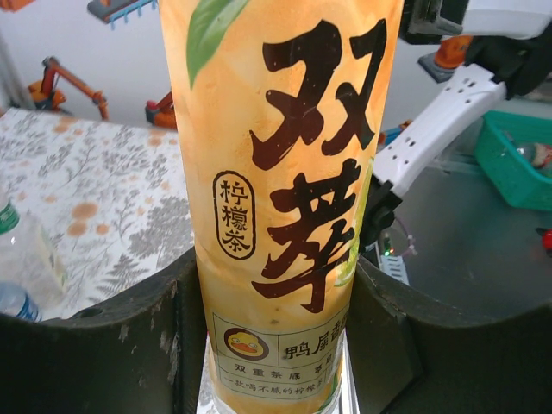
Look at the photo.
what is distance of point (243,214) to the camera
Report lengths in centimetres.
8.3 centimetres
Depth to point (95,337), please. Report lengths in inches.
2.3 inches
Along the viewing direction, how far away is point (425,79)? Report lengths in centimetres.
70.8 centimetres
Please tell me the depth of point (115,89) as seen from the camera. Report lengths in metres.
0.775 metres
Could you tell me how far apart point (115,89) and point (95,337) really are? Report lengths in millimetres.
845 millimetres
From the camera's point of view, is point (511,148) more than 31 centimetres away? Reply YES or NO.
YES
